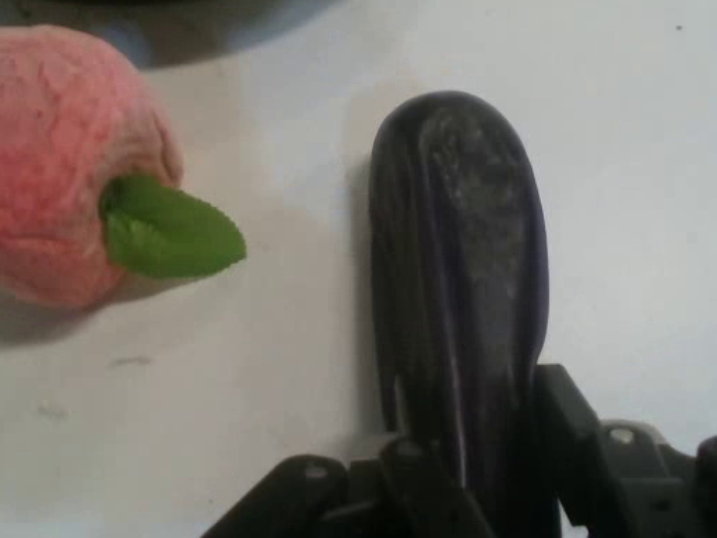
The camera's distance to point (25, 316) comes out to 24.0cm.
For point (614, 312) versus point (509, 296), the deeper object is point (614, 312).
Point (470, 243) has a depth from the camera of 19.2cm.
Checking point (379, 534) against point (320, 35), the farther from the camera turns out to be point (320, 35).
The camera's distance to point (250, 366) comes out to 24.0cm.
